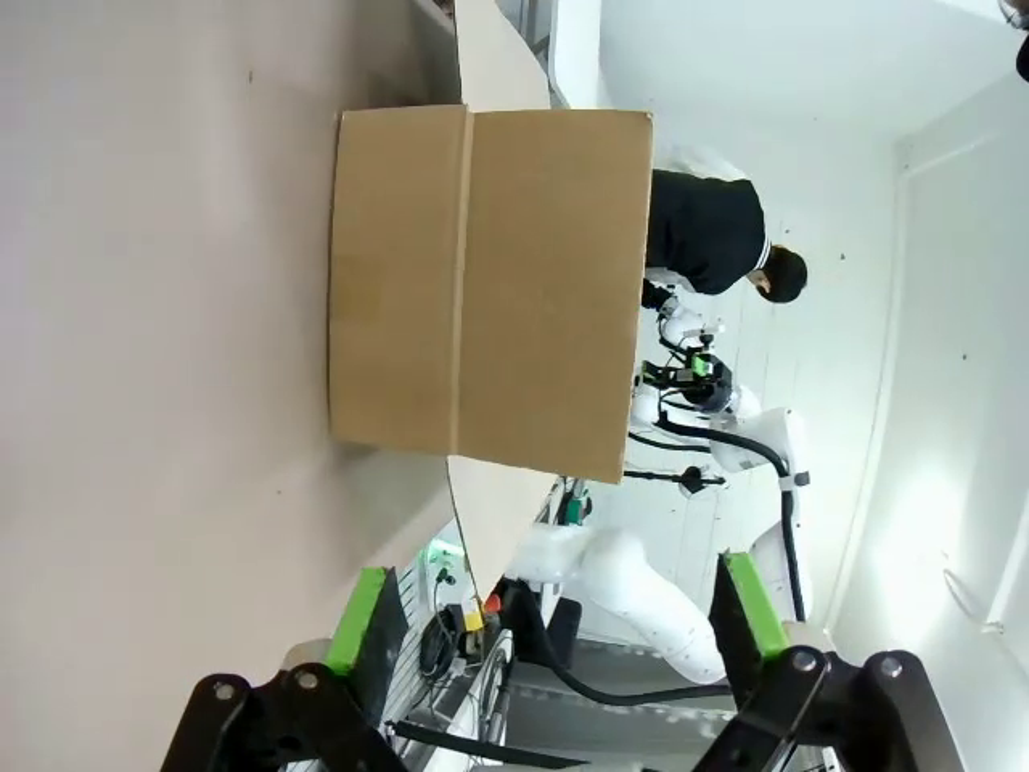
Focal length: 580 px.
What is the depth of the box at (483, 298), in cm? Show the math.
Real size ≈ 23.8 cm
Edge pixels: (471, 458), (498, 113)
Size in pixels = √((498 − 471)² + (458 − 113)²) = 346 px
Distance from the camera = focal length × real size ÷ size in pixels = 580 × 23.8 ÷ 346 = 39.9 cm
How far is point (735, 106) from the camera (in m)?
2.749
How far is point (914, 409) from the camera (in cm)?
263.3
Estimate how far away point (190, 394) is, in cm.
29.1
